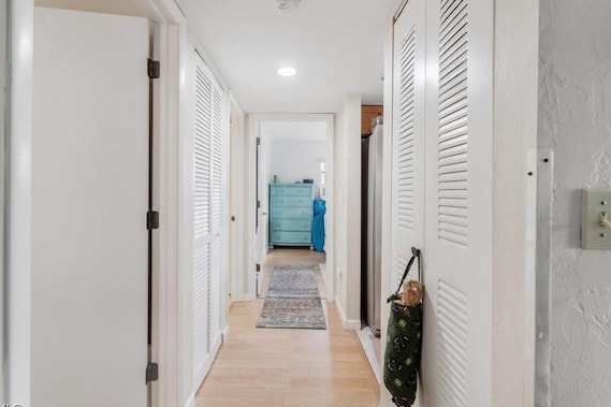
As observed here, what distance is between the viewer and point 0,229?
0.56 metres

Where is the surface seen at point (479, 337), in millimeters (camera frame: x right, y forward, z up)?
(445, 860, -343)

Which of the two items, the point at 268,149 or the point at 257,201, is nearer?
the point at 257,201

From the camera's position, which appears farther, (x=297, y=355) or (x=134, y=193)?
(x=297, y=355)

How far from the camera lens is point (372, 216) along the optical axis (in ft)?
9.34

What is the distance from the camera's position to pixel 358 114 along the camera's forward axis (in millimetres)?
2873

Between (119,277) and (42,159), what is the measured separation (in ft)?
1.95

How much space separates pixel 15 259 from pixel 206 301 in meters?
1.70

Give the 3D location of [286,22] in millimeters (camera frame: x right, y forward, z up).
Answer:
(-103, 1640, 947)

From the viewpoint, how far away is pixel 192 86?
5.73 feet

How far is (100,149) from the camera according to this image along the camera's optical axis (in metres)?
1.35

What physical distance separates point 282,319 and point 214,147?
1747 mm

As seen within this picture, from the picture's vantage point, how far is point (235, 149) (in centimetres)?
344

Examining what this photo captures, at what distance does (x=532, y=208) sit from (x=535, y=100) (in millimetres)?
224

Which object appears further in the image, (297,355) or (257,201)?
(257,201)

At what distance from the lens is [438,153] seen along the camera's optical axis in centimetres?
108

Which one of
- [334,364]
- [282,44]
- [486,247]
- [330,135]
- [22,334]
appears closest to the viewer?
[22,334]

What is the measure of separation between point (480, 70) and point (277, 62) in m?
1.62

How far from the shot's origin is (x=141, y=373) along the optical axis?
1.48m

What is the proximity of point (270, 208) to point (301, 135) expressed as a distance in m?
1.60

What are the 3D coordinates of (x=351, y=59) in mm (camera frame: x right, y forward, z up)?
(305, 2130, 963)

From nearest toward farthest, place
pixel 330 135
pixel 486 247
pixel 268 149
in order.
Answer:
pixel 486 247 → pixel 330 135 → pixel 268 149

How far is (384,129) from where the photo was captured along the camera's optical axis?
1751 millimetres
